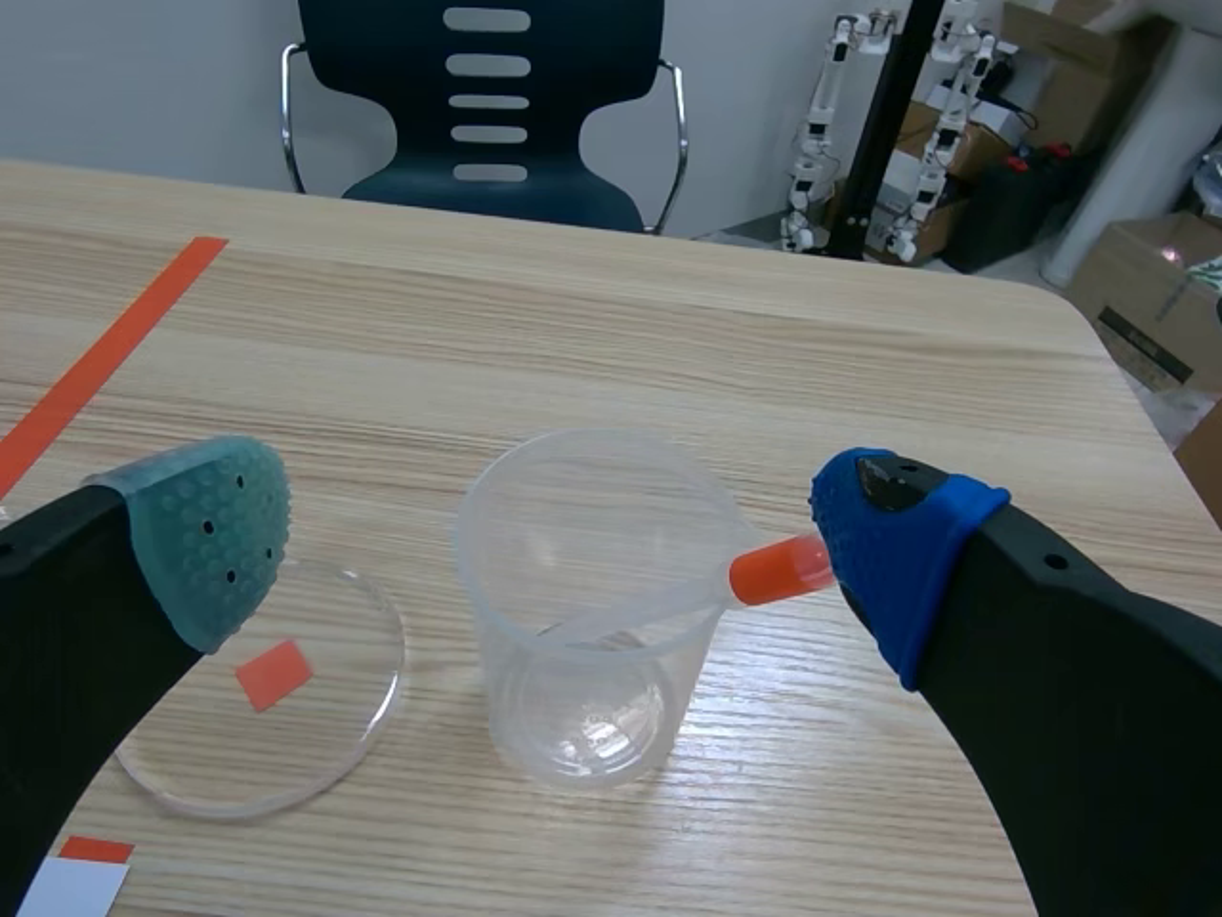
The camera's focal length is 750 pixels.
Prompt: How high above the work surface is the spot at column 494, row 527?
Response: Its height is 80 millimeters.

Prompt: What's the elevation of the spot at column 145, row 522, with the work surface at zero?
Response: Its height is 174 millimeters.

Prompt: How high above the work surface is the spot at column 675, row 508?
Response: Its height is 80 millimeters.

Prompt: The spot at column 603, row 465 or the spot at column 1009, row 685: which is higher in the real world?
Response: The spot at column 1009, row 685 is higher.

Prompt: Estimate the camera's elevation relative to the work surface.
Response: The camera is at 249 millimeters.

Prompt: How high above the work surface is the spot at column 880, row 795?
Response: It's 0 millimeters up.

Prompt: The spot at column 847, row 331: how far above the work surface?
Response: It's 0 millimeters up.

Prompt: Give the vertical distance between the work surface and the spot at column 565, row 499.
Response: It's 77 millimeters up.

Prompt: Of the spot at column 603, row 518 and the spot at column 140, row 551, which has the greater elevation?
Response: The spot at column 140, row 551 is higher.

